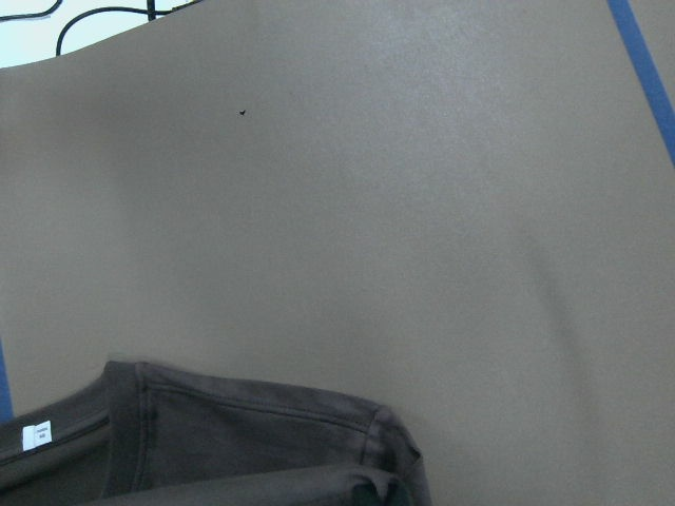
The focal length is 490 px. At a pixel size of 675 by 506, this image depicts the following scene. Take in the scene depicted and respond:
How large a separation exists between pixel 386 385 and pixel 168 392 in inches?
4.81

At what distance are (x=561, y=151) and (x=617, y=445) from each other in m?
0.151

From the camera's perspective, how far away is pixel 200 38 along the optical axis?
30.2cm

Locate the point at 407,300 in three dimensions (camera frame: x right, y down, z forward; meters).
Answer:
(0.037, 0.027, 0.262)

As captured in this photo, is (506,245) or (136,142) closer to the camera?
(506,245)

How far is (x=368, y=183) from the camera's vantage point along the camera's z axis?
27.4 centimetres

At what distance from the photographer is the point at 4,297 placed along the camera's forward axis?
29.8cm

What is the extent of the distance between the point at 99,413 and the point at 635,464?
28.3 centimetres

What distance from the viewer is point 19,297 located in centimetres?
29.7

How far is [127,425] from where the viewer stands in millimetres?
274

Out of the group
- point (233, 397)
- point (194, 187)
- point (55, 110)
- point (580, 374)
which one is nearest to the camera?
point (580, 374)

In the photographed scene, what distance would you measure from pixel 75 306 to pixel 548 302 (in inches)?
10.55

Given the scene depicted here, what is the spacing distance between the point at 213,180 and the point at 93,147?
8.3 centimetres

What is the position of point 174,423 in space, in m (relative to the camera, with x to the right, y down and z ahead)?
(-0.091, 0.095, 0.270)

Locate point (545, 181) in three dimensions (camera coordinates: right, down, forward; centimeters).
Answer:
(11.0, -3.7, 25.9)

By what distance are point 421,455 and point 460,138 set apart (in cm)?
17.0

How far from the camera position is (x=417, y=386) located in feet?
0.836

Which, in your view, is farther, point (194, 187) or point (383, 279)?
point (194, 187)

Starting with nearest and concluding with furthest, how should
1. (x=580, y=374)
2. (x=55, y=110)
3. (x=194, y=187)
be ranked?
(x=580, y=374) → (x=194, y=187) → (x=55, y=110)

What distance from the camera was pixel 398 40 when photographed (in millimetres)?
283

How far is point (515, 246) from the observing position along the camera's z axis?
0.843 ft

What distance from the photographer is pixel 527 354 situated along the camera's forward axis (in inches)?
9.80

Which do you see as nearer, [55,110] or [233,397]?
[233,397]
